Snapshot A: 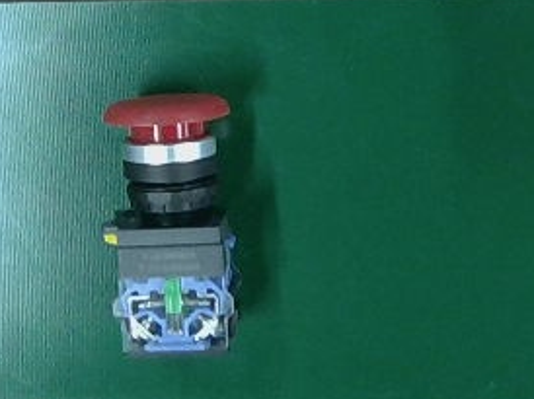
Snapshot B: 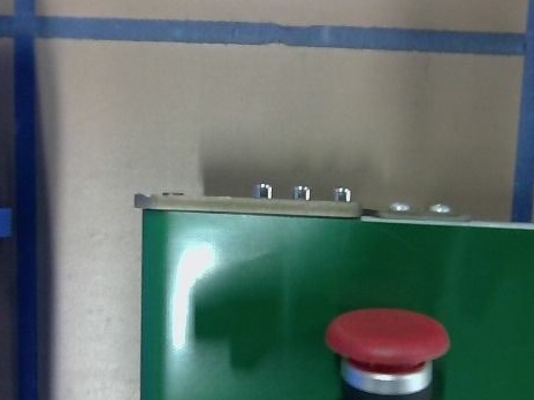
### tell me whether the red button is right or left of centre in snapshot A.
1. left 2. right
1. left

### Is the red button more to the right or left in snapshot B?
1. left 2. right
2. right

